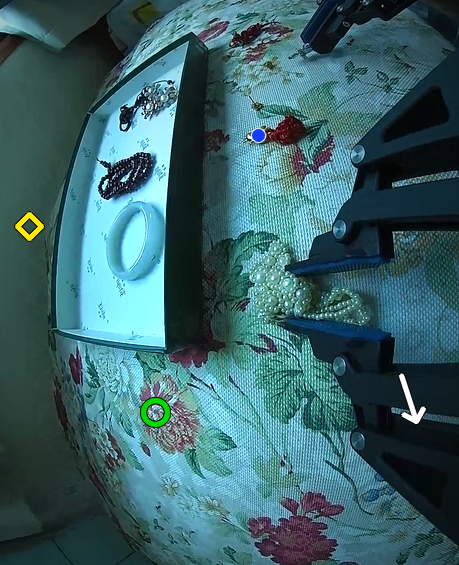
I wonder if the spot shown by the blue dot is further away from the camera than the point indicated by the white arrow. Yes.
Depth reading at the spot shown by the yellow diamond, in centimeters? Roughly 37.3 centimetres.
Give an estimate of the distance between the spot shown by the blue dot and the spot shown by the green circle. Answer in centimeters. Roughly 22.5 centimetres.
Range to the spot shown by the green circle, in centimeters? Roughly 17.9 centimetres.
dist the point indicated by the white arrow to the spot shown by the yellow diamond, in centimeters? Roughly 59.3 centimetres.
